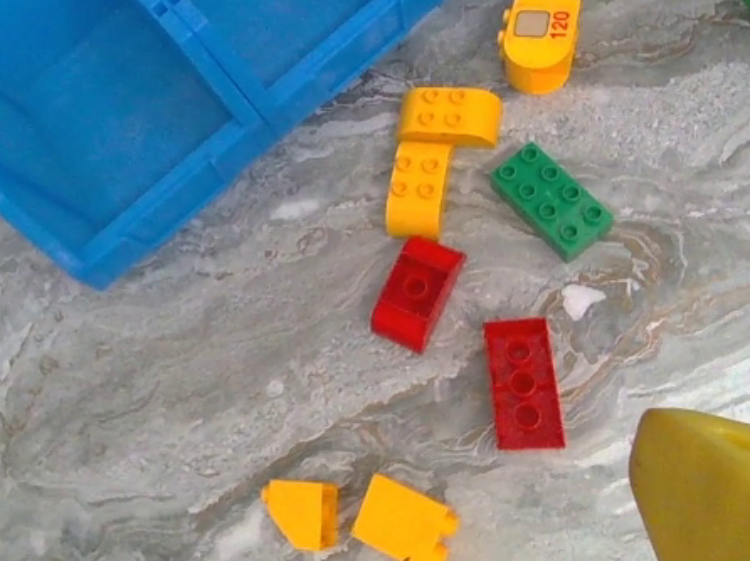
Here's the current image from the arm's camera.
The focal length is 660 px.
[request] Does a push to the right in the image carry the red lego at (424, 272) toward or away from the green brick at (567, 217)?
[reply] toward
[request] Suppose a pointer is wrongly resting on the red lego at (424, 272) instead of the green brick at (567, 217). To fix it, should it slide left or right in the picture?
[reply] right
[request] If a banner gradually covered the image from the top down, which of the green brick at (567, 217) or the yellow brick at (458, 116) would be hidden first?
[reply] the yellow brick
